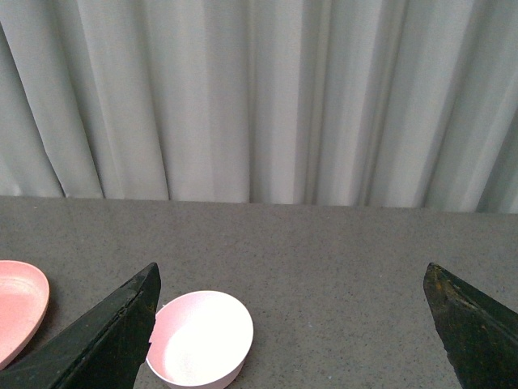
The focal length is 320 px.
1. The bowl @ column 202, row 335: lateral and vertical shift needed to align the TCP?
8.1 cm to the left and 28.8 cm down, then it's aligned.
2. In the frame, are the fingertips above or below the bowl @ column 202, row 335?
In the frame, the fingertips are above the bowl @ column 202, row 335.
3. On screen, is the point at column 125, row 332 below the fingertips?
Yes.
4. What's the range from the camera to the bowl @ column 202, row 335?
It's about 41.0 cm away.
